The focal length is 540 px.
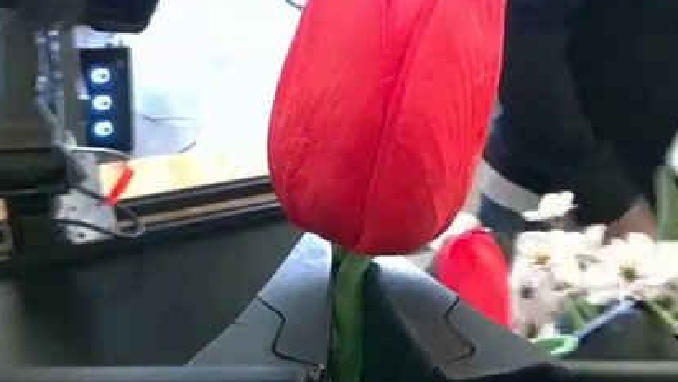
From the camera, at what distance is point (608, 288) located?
0.866 ft

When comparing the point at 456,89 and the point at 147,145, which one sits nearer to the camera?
the point at 456,89

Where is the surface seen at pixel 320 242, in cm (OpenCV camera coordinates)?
(-0.4, 0.9, 9.8)

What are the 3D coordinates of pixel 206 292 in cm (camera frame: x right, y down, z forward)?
(-14.5, 10.9, 57.7)

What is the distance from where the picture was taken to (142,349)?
0.503m

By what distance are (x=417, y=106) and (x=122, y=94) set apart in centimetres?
224.3

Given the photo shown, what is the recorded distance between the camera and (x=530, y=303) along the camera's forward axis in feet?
0.959

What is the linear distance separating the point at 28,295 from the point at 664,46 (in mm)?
719

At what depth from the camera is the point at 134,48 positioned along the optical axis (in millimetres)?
3249

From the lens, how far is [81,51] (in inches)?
75.86

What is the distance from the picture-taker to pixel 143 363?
1.613ft

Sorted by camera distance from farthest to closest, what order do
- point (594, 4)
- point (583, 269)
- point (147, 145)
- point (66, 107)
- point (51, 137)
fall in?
point (147, 145) → point (66, 107) → point (594, 4) → point (51, 137) → point (583, 269)

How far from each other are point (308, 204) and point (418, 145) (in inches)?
0.79

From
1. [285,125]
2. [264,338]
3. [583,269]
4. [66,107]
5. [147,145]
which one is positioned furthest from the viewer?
[147,145]

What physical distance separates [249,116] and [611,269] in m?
2.591

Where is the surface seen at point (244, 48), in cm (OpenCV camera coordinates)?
(-64.1, -95.9, 353.1)

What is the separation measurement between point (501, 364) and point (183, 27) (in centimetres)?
398.7

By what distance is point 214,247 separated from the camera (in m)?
0.639

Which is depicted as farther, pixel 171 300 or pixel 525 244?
pixel 171 300

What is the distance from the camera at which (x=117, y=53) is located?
2003 millimetres

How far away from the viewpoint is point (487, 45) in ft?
0.272

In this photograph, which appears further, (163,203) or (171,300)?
(163,203)

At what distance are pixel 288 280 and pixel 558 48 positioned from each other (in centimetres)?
60.0
